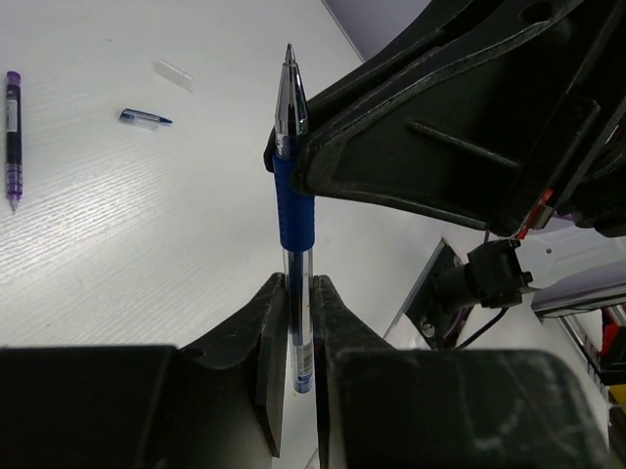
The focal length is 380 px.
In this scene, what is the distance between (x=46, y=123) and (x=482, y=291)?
0.520 m

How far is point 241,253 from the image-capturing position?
40.0 centimetres

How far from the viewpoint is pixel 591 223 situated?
226 millimetres

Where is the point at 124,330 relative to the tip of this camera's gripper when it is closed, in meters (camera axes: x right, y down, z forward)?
(-0.146, 0.056, 0.153)

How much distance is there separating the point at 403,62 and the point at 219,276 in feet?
0.997

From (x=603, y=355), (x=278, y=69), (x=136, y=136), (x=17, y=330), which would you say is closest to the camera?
(x=17, y=330)

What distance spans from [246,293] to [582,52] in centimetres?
33.0

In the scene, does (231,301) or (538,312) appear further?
(538,312)

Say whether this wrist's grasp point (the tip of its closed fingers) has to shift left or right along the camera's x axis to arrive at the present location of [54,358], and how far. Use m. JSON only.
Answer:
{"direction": "left", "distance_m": 0.018}

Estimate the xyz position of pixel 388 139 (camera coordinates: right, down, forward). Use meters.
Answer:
(0.020, -0.028, 0.106)

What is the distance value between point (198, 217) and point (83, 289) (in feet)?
0.406

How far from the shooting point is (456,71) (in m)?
0.102

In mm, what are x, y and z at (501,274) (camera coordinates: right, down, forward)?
(240, 44, 493)

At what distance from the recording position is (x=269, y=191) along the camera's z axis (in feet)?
1.495

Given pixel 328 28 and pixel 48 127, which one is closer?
pixel 48 127

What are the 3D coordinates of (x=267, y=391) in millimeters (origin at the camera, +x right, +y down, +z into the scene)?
(-11, 34, 85)

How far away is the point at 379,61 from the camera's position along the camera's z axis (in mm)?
108

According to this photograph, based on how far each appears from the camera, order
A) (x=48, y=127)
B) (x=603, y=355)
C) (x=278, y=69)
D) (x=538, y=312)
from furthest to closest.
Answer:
(x=603, y=355), (x=538, y=312), (x=278, y=69), (x=48, y=127)

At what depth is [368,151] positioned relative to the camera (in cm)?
10.4

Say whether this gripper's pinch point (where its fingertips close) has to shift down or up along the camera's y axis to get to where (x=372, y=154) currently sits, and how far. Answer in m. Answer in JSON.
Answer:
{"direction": "up", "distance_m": 0.040}

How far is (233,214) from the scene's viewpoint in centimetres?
41.0

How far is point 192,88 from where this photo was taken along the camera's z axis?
0.434 meters

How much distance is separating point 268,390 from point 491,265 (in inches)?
19.07

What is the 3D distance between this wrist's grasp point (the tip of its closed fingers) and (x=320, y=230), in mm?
340

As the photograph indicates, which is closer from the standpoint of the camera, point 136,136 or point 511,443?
point 511,443

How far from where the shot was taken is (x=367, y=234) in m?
0.549
